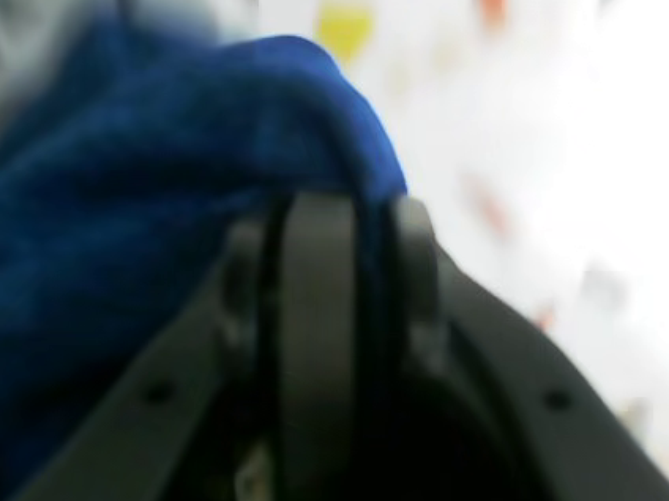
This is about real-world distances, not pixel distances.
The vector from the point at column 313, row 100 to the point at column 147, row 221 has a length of 3.1 cm.
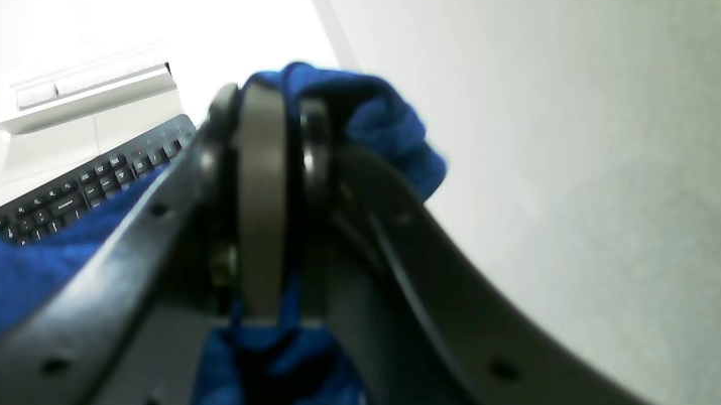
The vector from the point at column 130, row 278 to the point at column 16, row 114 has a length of 62.8 cm.
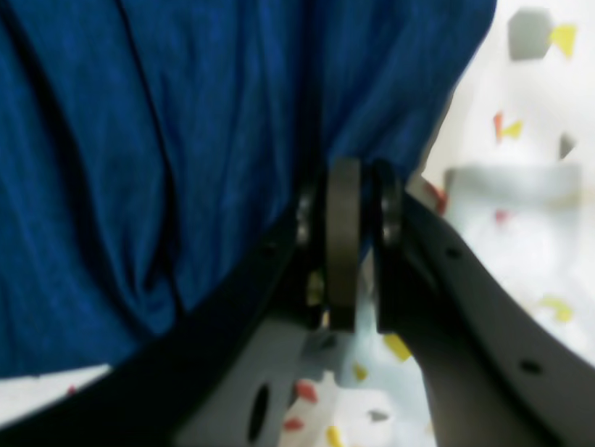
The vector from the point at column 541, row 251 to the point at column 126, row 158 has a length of 14.5 cm.
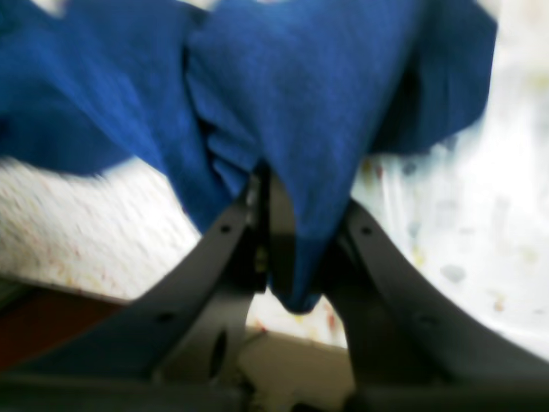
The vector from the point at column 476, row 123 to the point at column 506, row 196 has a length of 4.2 cm.
